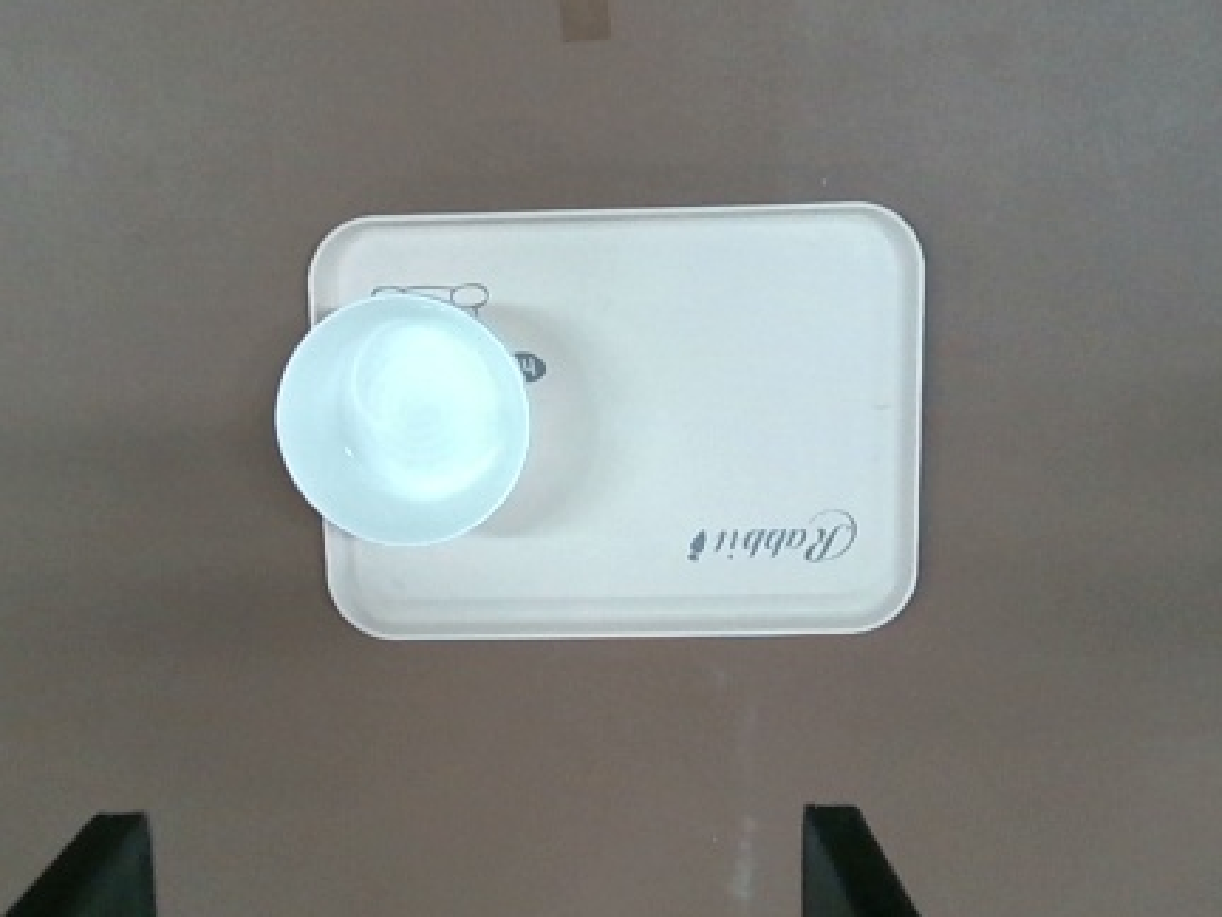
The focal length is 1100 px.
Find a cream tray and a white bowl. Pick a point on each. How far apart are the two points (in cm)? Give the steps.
Cream tray: at (770, 406), depth ≈ 55.6 cm
White bowl: at (405, 423), depth ≈ 55.1 cm
Gap across the image ≈ 18.4 cm
Depth gap = 55.6 - 55.1 = 0.5 cm
Distance = √(gap across the image² + depth gap²) = √(18.4² + 0.5²) = 18.4 cm
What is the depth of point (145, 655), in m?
0.593
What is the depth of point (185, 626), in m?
0.589
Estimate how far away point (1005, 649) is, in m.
0.573
